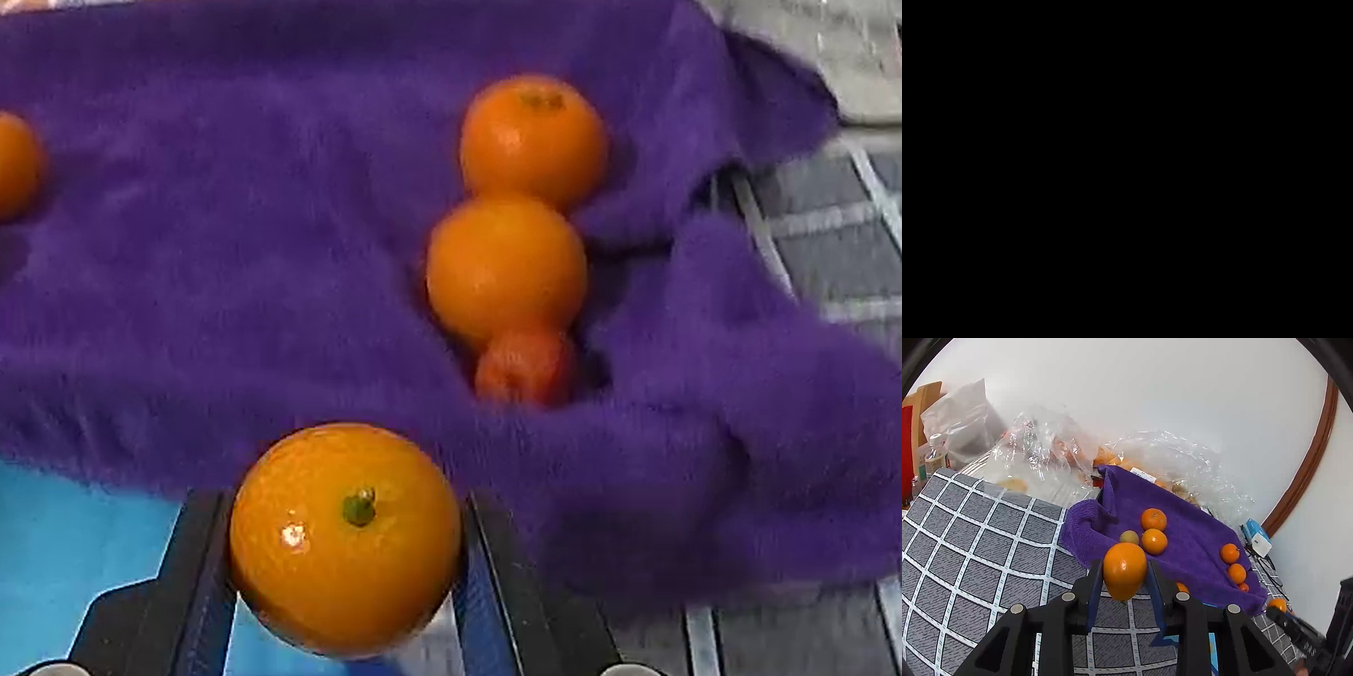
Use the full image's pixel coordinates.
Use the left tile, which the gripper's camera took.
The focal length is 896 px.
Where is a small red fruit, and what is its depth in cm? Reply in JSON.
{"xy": [528, 366], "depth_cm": 18.8}
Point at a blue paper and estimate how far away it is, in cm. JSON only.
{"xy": [24, 565], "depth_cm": 19.7}
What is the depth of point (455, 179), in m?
0.277
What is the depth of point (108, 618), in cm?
8.9
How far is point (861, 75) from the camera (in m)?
0.300
